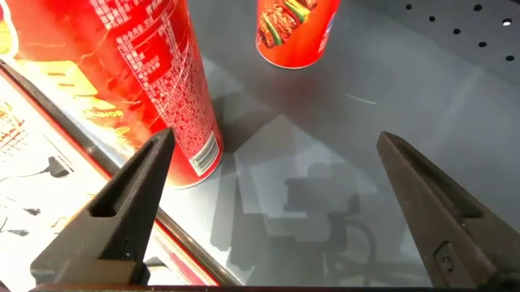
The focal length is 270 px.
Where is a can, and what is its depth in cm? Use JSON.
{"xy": [293, 20], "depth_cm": 21.2}
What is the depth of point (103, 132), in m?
0.118
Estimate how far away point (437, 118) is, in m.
0.245
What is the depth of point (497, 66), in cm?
26.8
